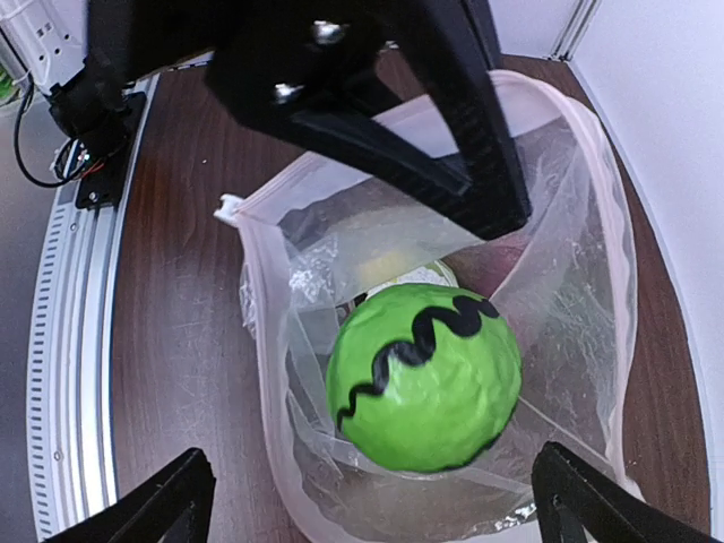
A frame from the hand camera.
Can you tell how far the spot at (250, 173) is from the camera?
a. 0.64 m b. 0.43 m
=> b
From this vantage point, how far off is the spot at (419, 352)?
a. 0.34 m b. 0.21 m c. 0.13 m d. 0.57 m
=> c
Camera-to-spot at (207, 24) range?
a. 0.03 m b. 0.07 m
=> b
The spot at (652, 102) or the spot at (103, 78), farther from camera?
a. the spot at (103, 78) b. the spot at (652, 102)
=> b
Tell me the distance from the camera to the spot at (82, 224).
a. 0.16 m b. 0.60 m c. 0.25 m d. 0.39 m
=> d
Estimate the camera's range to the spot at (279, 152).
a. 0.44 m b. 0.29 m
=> a
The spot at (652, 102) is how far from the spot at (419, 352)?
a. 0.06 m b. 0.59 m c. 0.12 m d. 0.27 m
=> b
